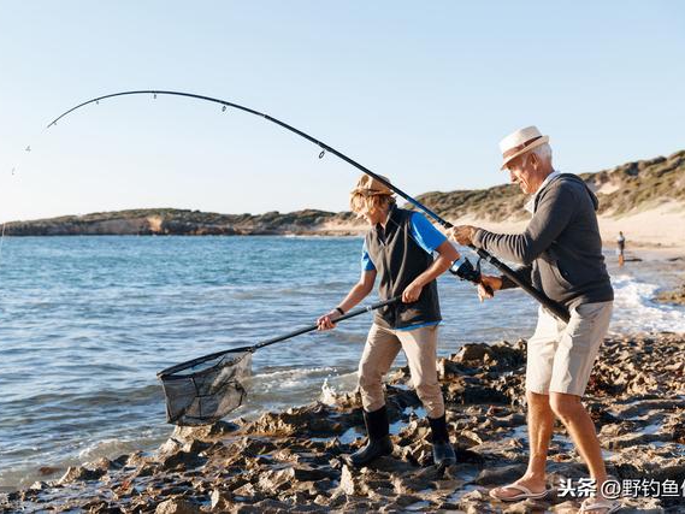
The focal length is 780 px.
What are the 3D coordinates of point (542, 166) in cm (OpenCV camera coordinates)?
(109, -49, 424)

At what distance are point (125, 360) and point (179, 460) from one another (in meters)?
6.46

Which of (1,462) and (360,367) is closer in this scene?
(360,367)

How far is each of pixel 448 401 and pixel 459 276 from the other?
10.2 ft

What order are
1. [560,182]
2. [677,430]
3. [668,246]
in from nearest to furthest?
[560,182]
[677,430]
[668,246]

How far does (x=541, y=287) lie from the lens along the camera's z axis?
430cm

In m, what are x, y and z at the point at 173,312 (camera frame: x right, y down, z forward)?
(-4.48, 1.47, 20.57)

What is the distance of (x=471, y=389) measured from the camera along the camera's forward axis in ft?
25.9

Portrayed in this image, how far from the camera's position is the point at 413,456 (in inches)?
221

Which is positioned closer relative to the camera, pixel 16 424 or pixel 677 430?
pixel 677 430

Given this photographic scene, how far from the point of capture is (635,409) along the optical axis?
275 inches

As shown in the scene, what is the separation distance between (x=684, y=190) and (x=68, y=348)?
188ft

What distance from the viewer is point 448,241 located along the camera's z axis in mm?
4977

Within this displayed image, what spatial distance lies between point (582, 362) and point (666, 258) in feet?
114

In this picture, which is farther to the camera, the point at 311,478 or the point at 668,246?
the point at 668,246

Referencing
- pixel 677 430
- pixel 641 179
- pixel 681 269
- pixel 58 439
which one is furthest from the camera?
pixel 641 179

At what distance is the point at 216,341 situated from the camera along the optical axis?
568 inches

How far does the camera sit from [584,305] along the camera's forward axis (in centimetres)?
408

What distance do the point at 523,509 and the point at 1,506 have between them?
3622 millimetres

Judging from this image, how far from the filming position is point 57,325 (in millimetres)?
18159

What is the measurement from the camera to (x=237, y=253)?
249 feet

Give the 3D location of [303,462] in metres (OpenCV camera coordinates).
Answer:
(-0.29, 1.53, 5.75)

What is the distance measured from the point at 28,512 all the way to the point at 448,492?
2.89 m
